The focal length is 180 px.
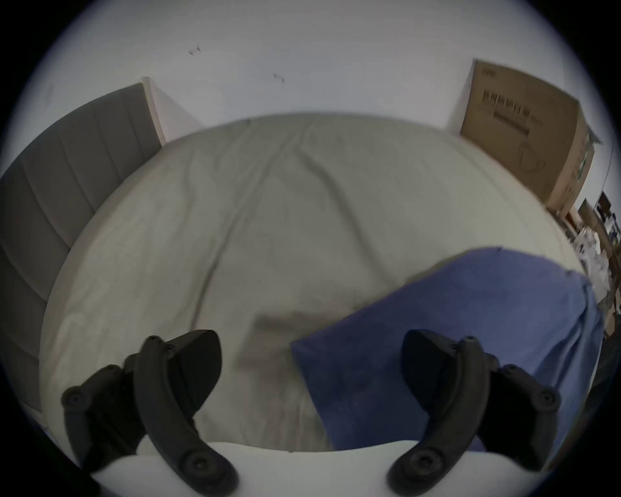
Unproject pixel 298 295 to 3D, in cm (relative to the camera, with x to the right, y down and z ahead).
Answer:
(-0.9, 3.5, 13.5)

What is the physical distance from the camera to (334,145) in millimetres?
329

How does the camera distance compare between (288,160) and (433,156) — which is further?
(433,156)

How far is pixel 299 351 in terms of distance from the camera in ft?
0.359

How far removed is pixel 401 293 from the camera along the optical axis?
130 mm

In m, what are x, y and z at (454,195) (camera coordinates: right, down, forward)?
(0.229, -0.086, 0.228)

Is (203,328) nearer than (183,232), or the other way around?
(203,328)

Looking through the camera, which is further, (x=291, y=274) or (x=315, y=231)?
(x=315, y=231)

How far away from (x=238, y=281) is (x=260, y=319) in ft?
0.130

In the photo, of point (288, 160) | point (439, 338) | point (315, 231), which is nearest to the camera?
point (439, 338)

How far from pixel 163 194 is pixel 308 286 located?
30.7 cm

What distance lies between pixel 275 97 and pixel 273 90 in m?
0.034

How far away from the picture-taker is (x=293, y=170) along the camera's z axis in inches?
10.17

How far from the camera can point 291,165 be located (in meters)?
0.268

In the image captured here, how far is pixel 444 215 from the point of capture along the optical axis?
0.639 ft

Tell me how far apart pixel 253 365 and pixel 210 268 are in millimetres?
95

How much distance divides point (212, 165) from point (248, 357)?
0.330 meters

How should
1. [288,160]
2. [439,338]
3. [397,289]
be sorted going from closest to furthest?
[439,338] < [397,289] < [288,160]

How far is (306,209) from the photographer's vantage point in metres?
0.198

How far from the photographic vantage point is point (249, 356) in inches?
4.19

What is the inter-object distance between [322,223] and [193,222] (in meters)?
0.155

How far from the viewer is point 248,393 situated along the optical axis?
0.090 meters

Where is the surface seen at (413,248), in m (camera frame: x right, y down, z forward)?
(0.100, -0.001, 0.162)
